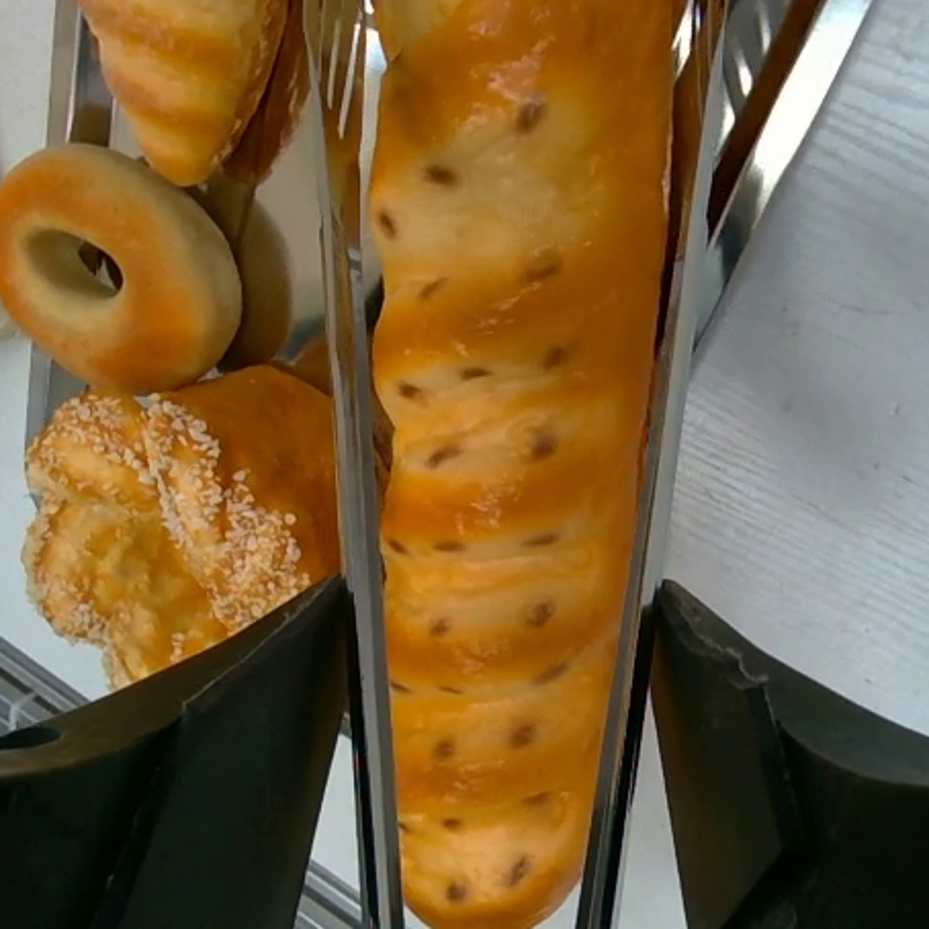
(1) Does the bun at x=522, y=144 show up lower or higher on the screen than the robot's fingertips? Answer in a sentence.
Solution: In the shot, the bun at x=522, y=144 appears higher than the robot's fingertips.
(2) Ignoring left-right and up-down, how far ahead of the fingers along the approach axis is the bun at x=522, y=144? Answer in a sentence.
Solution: Ignoring sideways offset, the bun at x=522, y=144 is ahead of the fingertips along the tool axis by 10.5 centimetres.
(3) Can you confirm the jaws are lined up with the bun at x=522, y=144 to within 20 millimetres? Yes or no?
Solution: no
